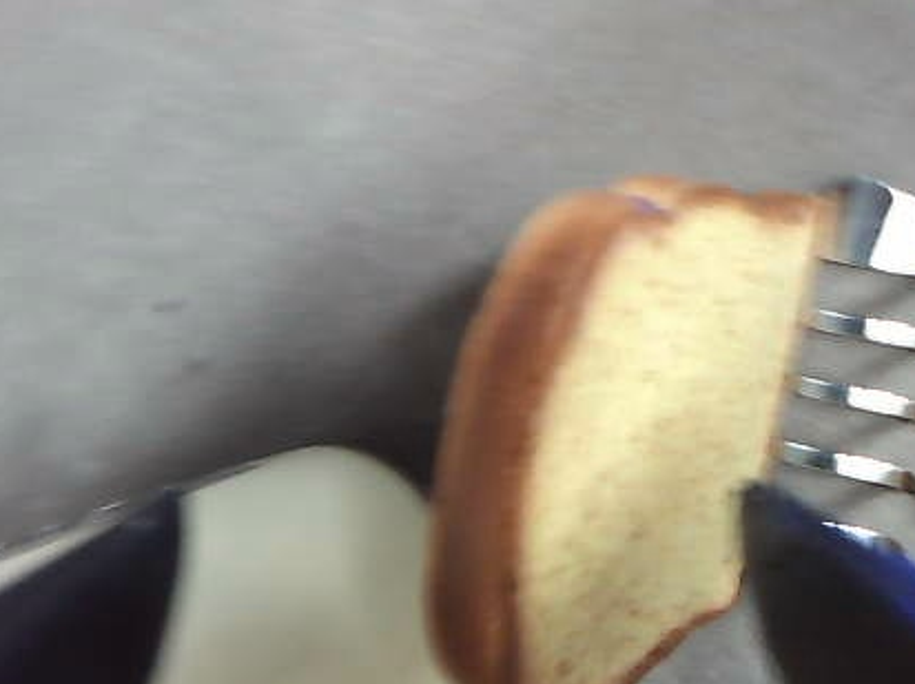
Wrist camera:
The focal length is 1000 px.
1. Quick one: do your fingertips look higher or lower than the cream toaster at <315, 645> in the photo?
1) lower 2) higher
2
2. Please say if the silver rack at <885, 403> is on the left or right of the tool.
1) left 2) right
2
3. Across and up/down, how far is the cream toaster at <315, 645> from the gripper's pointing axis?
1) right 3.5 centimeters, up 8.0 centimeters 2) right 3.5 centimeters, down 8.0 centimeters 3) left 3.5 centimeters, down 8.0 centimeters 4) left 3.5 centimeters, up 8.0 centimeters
3
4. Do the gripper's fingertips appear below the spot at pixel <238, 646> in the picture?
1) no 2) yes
1
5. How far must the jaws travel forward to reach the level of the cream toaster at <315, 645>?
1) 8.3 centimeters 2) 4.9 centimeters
1
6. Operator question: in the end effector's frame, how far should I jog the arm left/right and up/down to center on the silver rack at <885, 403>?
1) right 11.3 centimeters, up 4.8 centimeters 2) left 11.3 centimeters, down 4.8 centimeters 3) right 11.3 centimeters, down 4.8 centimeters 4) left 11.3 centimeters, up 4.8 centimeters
3
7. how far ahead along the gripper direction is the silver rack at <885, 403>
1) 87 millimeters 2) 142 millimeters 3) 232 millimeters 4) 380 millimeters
2
